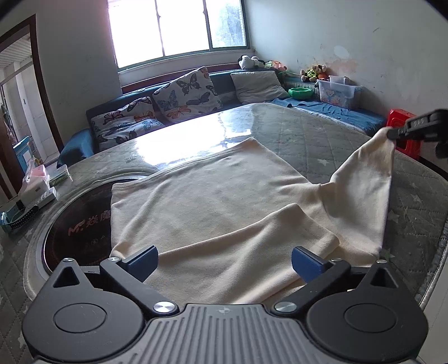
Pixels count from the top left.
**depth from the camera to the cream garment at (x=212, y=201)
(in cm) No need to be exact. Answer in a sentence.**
The z-distance from the camera to the cream garment at (x=212, y=201) is 27 cm.

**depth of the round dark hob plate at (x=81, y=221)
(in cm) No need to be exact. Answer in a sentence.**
The z-distance from the camera to the round dark hob plate at (x=81, y=221) is 29 cm.

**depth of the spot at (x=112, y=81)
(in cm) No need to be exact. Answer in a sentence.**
The z-distance from the camera to the spot at (x=112, y=81) is 160 cm.

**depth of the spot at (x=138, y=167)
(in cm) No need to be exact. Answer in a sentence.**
The z-distance from the camera to the spot at (x=138, y=167) is 40 cm.

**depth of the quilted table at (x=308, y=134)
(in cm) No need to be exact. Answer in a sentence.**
The z-distance from the camera to the quilted table at (x=308, y=134) is 43 cm.

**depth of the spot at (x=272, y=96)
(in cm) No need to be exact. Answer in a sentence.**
The z-distance from the camera to the spot at (x=272, y=96) is 204 cm.

